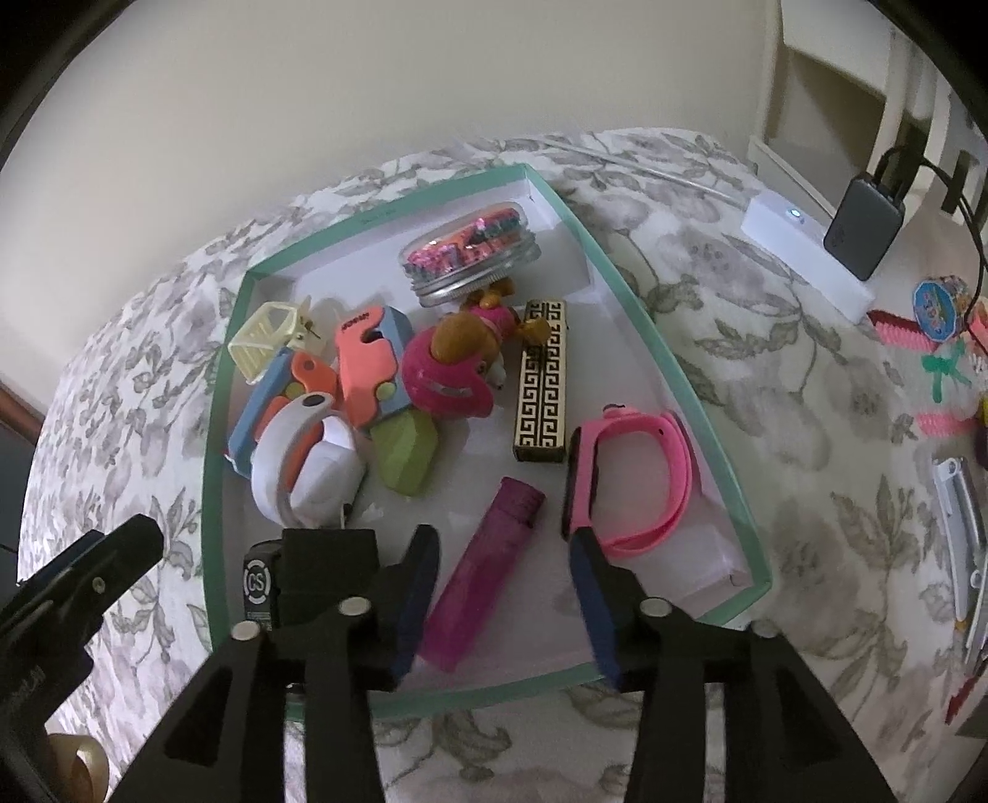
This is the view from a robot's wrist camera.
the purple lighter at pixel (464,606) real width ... 2 cm
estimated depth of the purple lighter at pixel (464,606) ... 13 cm
